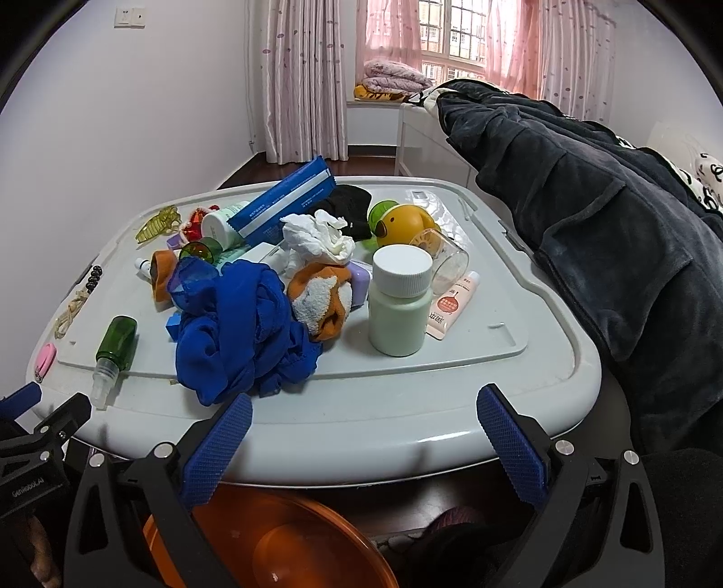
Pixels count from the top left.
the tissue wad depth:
190 mm
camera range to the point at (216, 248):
248 mm
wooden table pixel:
Not in view
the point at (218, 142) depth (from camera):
1135 mm
